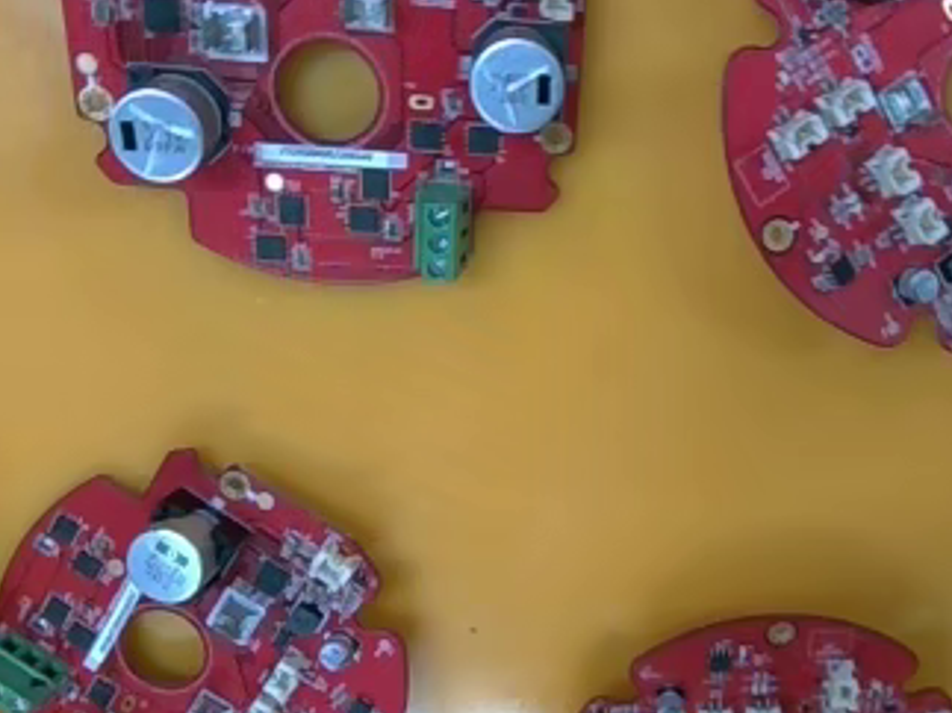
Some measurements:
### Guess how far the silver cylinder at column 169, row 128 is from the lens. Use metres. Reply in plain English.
The range from the camera to the silver cylinder at column 169, row 128 is 0.197 metres.

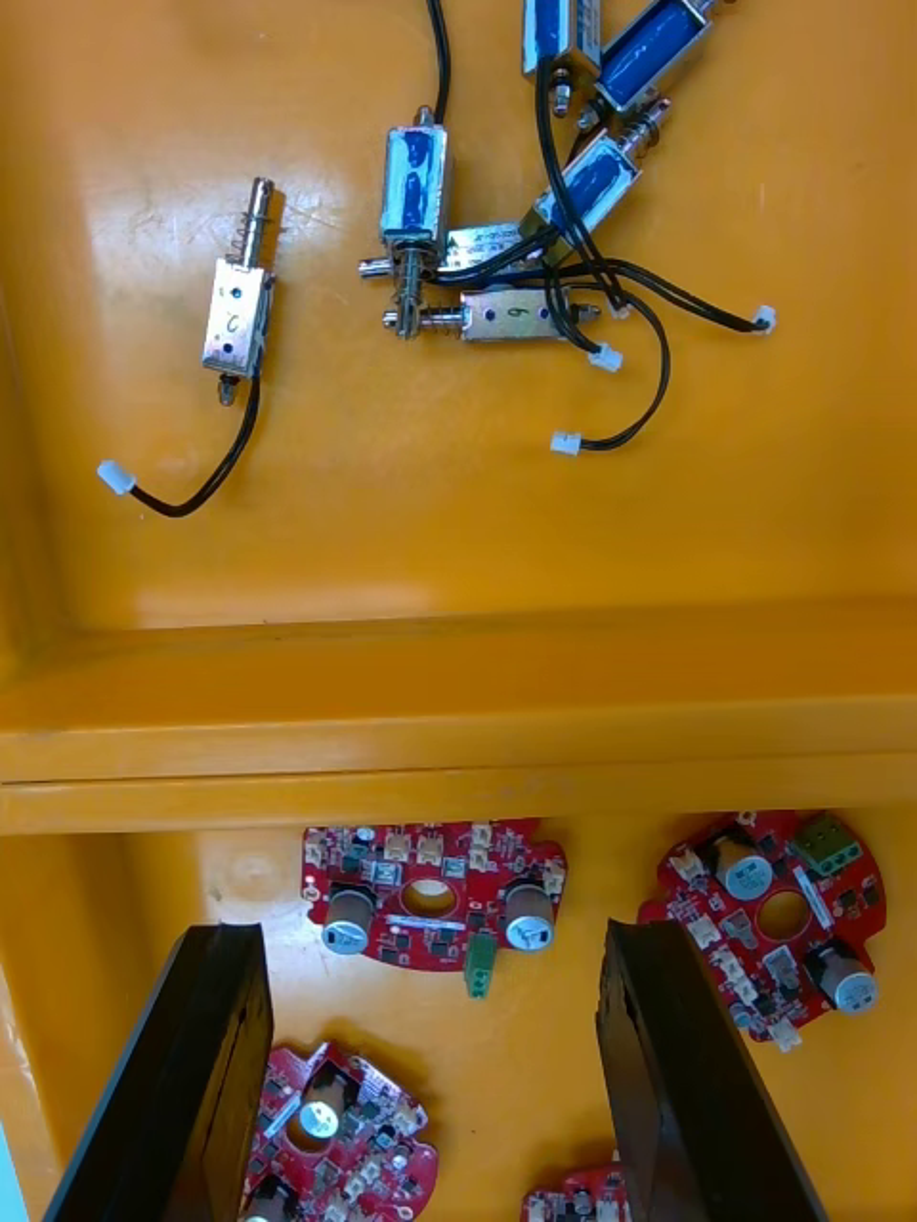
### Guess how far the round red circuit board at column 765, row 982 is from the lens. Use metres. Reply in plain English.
The range from the camera to the round red circuit board at column 765, row 982 is 0.265 metres.

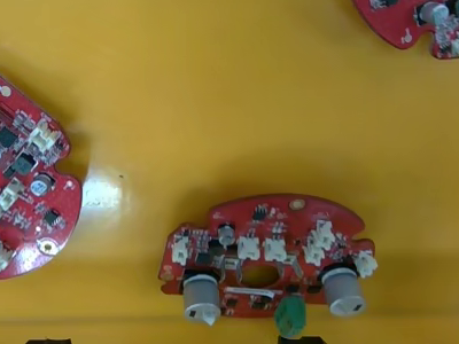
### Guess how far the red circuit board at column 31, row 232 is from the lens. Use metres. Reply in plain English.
The range from the camera to the red circuit board at column 31, row 232 is 0.174 metres.

